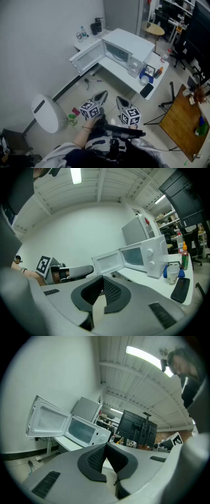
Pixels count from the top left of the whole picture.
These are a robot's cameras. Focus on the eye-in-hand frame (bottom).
Of the two, the surface at (x=73, y=407) and the microwave @ (x=88, y=431), the farther is the surface at (x=73, y=407).
Looking through the camera, the surface at (x=101, y=382) is about 214.3 cm away.
Of the surface at (x=101, y=387) and the surface at (x=124, y=427), the more distant from the viewpoint is the surface at (x=101, y=387).
Measured from the camera, the surface at (x=139, y=438) is 105.3 cm away.
The camera is separated from the surface at (x=134, y=429) by 116.4 cm.
From the viewpoint of this photo, the surface at (x=111, y=423) is 442.0 cm away.
Straight-line distance, the microwave @ (x=88, y=431) to the surface at (x=73, y=407): 87.5 cm.
The Euclidean distance from the surface at (x=111, y=423) to the surface at (x=101, y=387) measures 308.2 cm.
